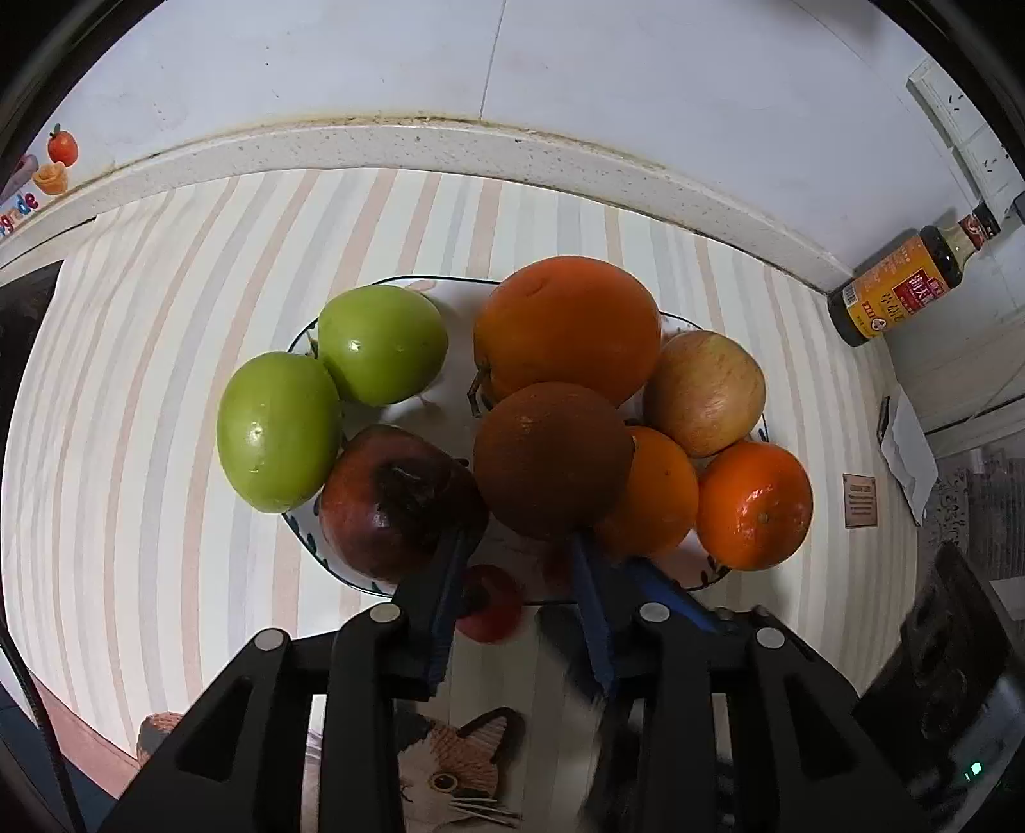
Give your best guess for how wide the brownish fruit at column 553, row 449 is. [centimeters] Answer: 5.1 cm
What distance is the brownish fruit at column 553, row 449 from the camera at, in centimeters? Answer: 11.5 cm
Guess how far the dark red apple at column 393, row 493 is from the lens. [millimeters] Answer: 121 mm
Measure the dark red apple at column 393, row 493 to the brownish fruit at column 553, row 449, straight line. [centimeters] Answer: 5.3 cm
